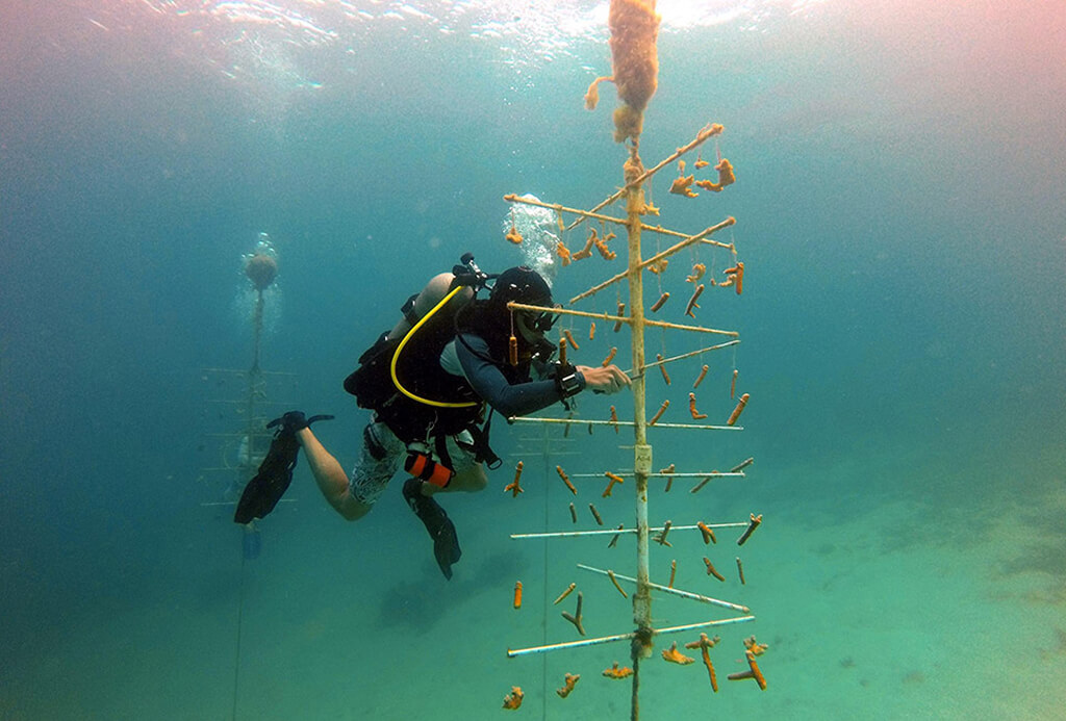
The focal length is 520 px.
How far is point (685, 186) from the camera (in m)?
4.256
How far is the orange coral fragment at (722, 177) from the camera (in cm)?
395.7
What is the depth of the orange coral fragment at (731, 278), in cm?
416.4
